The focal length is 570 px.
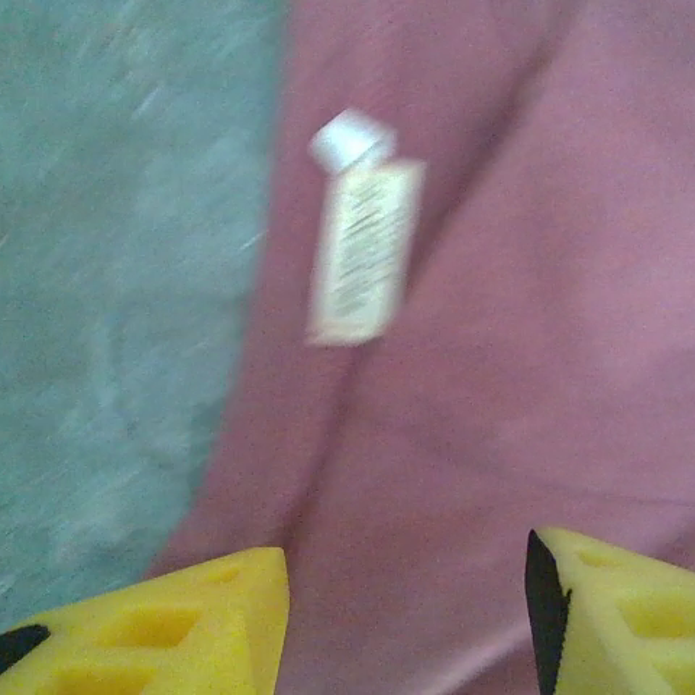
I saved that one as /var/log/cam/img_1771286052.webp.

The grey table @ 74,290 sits 121 millimeters from the camera.
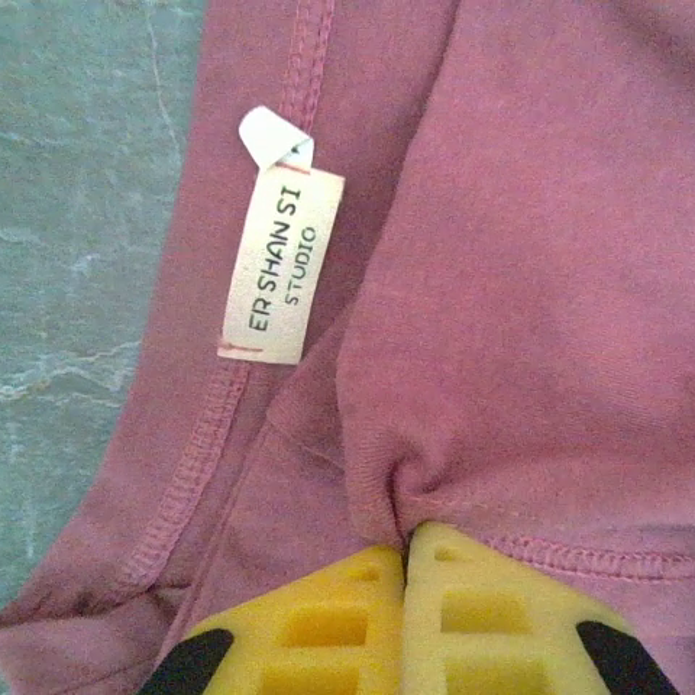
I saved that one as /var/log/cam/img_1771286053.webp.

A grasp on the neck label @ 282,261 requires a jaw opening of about 16 millimeters.
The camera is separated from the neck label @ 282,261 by 114 millimeters.
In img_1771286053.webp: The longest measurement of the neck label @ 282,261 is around 40 millimeters.
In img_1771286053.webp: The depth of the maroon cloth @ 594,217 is 110 millimeters.
